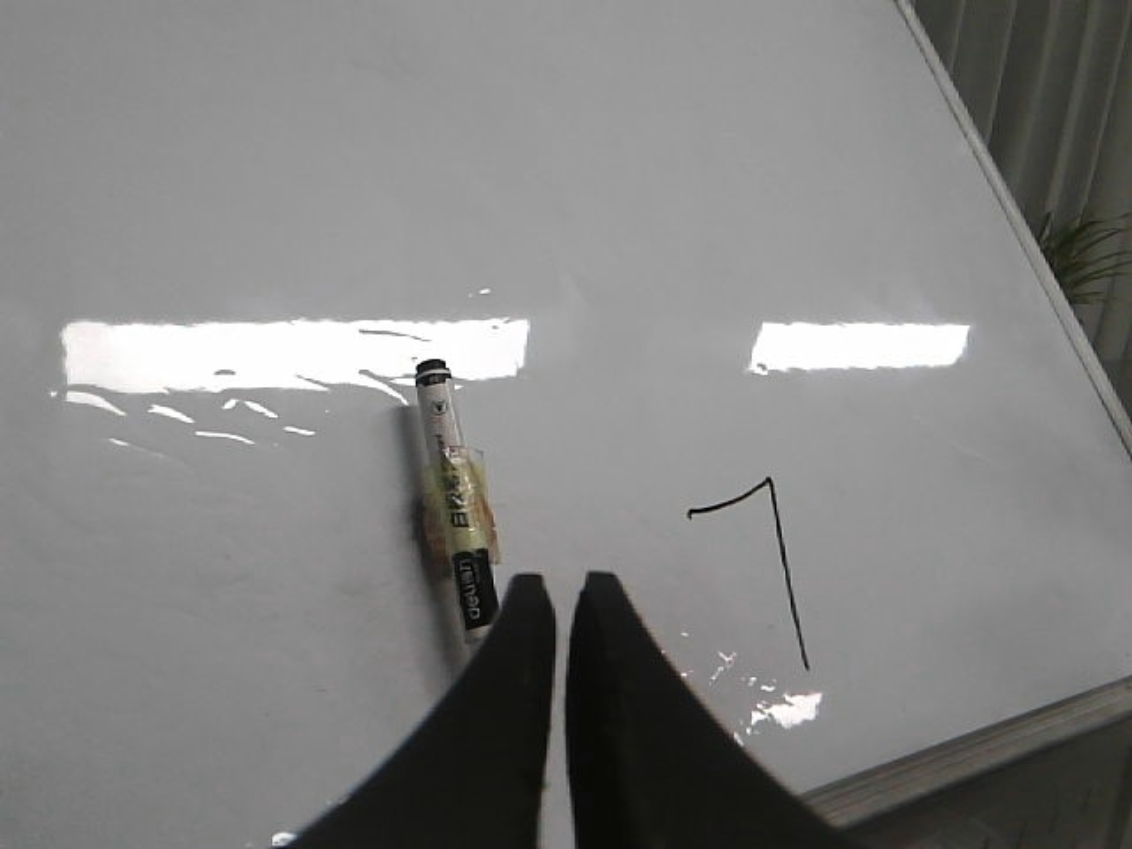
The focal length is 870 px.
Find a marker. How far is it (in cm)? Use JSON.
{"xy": [457, 503], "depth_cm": 33.1}
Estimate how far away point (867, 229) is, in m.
0.561
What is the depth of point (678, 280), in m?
0.462
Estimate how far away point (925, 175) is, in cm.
62.1
